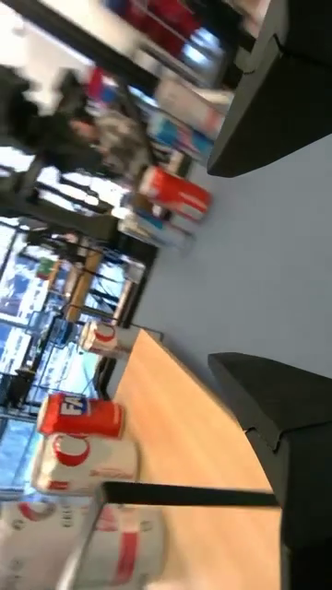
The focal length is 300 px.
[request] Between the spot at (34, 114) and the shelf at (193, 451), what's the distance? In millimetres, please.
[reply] about 442 mm
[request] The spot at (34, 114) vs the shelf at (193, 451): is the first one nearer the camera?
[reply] no
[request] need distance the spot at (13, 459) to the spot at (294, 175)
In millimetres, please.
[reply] about 4644 mm
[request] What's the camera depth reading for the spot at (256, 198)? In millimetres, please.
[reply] about 439 mm
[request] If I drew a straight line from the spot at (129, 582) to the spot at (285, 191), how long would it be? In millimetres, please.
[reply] about 441 mm
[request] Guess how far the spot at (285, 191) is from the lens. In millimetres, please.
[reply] about 383 mm
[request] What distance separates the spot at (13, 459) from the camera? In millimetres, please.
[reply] about 3791 mm
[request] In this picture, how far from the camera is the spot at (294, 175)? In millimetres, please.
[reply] about 376 mm
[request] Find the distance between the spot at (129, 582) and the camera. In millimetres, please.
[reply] about 254 mm
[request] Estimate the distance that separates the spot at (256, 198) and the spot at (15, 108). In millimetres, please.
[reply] about 334 mm
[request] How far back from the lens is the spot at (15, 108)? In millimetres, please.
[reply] about 349 mm
